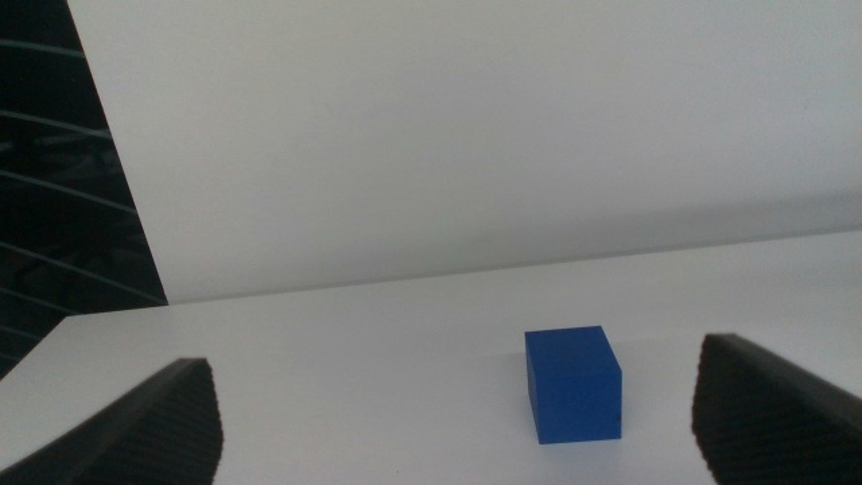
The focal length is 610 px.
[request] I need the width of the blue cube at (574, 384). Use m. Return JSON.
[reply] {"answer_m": 0.052}
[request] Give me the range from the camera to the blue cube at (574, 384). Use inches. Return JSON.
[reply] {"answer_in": 13.9}
